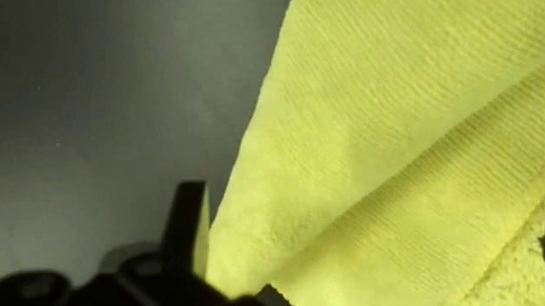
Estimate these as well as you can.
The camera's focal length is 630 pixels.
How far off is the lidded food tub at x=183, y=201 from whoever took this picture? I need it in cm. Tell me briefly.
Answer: I don't see the lidded food tub anywhere in the frame.
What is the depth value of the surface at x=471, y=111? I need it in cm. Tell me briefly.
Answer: The surface at x=471, y=111 is at a depth of 16.8 cm.
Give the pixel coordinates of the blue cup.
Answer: This photo doesn't show any blue cup.
